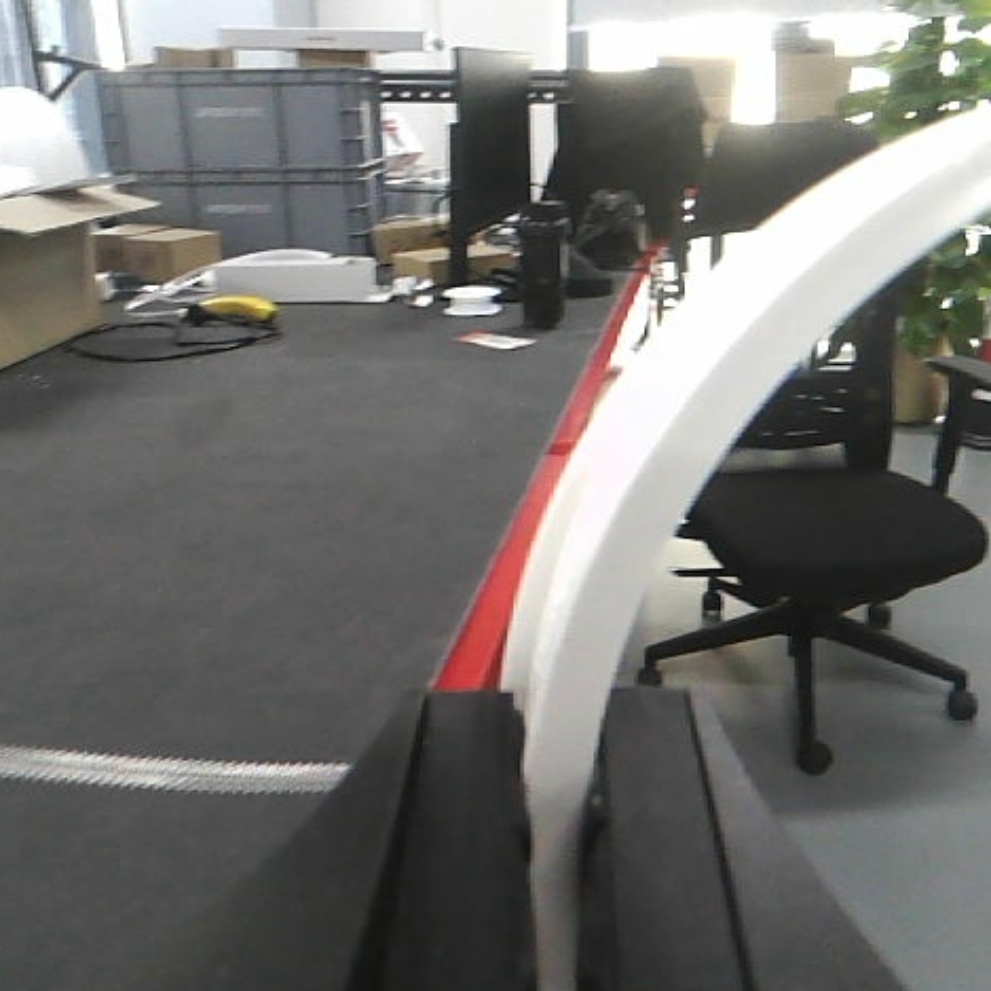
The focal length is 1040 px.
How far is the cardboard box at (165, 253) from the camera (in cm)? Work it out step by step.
Physical size: about 22.2 cm
Endpoints: (126, 263), (221, 241)
Size in the image = sqrt((221 - 126)^2 + (263 - 241)^2) = 98 px
Depth = focal length * physical size / size in the image = 1040 * 22.2 / 98 = 235.6 cm
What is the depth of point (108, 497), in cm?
106.5
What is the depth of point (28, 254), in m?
1.626
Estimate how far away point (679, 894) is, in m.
0.075
